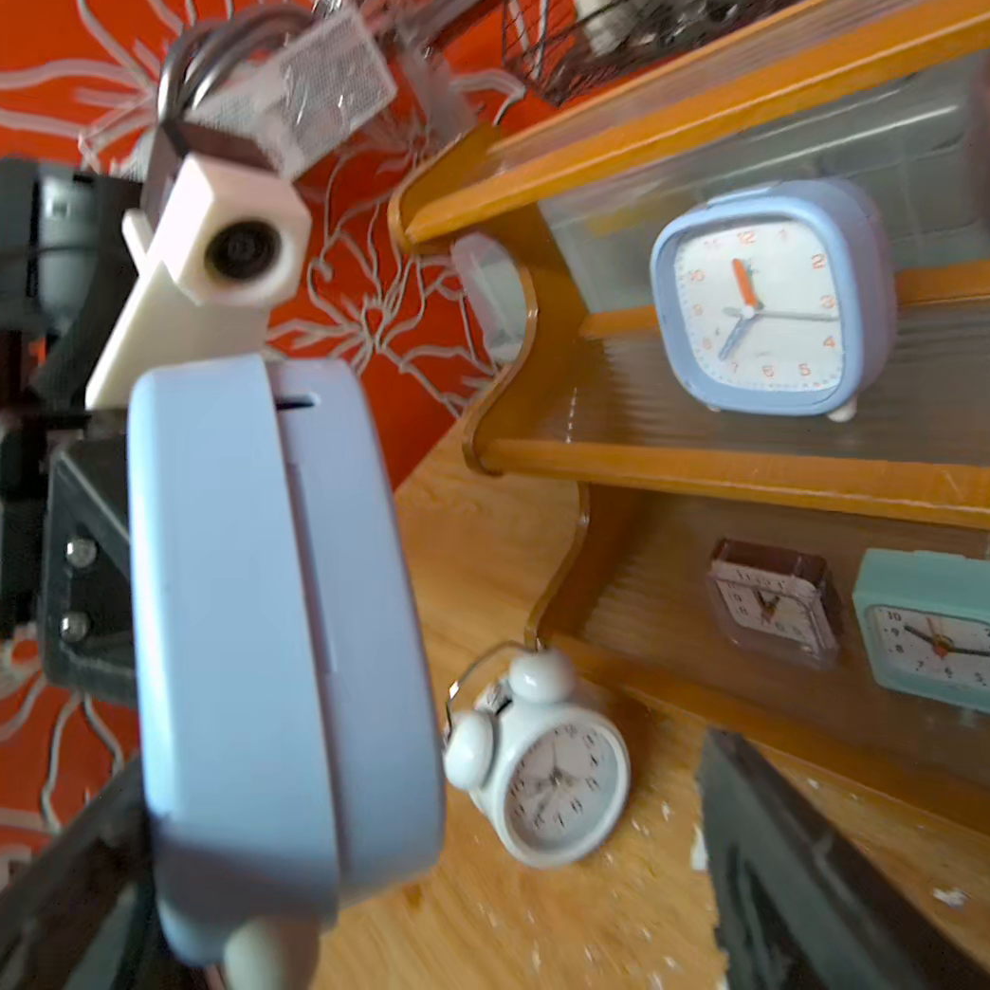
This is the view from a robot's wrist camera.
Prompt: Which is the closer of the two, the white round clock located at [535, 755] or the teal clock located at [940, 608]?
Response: The teal clock is closest.

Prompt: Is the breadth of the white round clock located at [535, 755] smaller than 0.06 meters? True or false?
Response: false

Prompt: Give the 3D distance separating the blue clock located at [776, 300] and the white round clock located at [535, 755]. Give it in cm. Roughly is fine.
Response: Around 24 centimeters, point to point.

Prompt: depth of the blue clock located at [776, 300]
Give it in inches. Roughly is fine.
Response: Around 11 inches.

